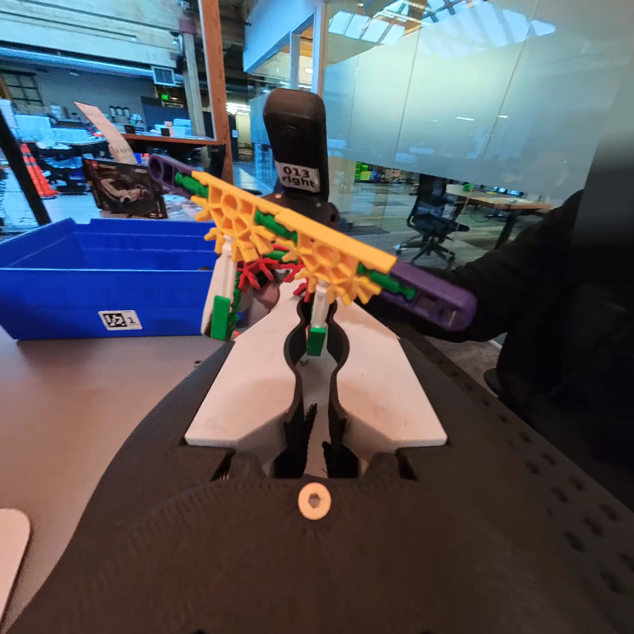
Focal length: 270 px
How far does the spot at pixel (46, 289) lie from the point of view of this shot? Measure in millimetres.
294 millimetres.

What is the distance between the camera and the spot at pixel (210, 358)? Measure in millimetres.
87 millimetres.

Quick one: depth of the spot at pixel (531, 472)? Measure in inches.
8.6 inches.

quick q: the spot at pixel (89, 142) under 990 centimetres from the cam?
Yes.

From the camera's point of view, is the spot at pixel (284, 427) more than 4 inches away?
No.

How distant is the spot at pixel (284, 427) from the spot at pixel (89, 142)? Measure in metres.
6.482 metres.

